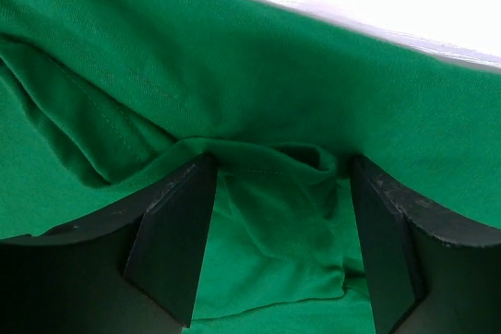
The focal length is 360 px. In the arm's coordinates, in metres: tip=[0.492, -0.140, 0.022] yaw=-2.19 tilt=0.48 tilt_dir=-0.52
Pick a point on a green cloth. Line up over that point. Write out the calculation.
Green cloth: pixel (140, 66)
Going straight down, the gripper lands at: (283, 159)
Error right in the image ≈ -0.047 m
Error up in the image ≈ 0.043 m
Image right, in the arm's axes = (cos(yaw), sin(yaw)) = (cos(-2.19), sin(-2.19)) = (-0.580, -0.814)
Image up, in the arm's axes = (-sin(yaw), cos(yaw)) = (0.814, -0.580)
Move = error right × image right + error up × image up = -0.047 × (-0.580, -0.814) + 0.043 × (0.814, -0.580) = (0.062, 0.013) m
Goal = tip + move = (0.492, -0.140) + (0.062, 0.013) = (0.554, -0.127) m
Distance to move = √(0.062² + 0.013²) = 0.063 m
Lined up before the move (within 0.02 m)? 0.063 ≥ 0.02, so no
